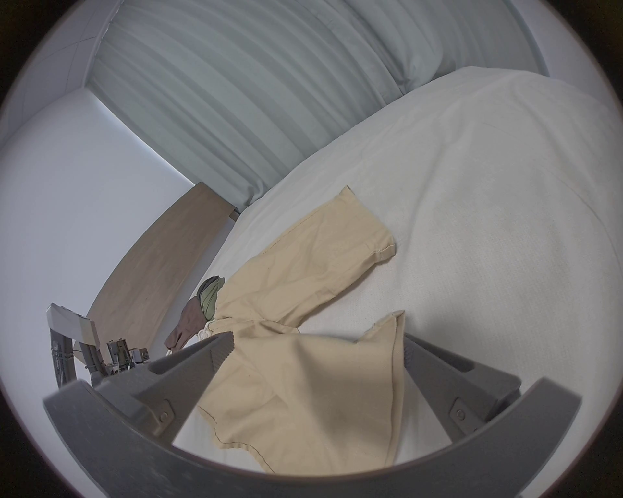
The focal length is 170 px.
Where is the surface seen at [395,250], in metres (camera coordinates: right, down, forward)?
(0.096, 0.001, 0.179)

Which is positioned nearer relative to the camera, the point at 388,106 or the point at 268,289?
the point at 268,289

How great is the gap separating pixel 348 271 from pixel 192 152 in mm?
1497

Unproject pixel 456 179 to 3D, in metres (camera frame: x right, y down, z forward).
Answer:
(0.192, -0.092, 0.167)

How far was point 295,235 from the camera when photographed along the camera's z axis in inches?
14.66

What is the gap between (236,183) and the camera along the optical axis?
1.223m

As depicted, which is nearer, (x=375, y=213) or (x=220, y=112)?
(x=375, y=213)

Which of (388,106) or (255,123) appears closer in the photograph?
(388,106)

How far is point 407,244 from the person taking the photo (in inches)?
6.72

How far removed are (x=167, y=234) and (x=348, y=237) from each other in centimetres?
121.3

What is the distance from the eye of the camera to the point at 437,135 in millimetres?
250

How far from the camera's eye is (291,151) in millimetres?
1044

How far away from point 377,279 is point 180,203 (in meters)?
1.411

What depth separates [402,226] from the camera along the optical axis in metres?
0.191

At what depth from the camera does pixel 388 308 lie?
14.7 cm

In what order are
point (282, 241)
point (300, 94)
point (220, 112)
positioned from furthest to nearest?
point (220, 112) > point (300, 94) > point (282, 241)

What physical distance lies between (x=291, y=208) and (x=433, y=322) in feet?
1.625

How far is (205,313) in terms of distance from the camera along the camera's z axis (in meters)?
0.464

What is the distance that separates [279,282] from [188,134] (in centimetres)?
140.4

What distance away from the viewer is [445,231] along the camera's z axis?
0.472 feet

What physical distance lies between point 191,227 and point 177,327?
79.4 centimetres

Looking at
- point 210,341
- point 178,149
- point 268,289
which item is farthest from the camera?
point 178,149

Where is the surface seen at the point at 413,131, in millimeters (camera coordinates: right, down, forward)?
(258, -294, 326)
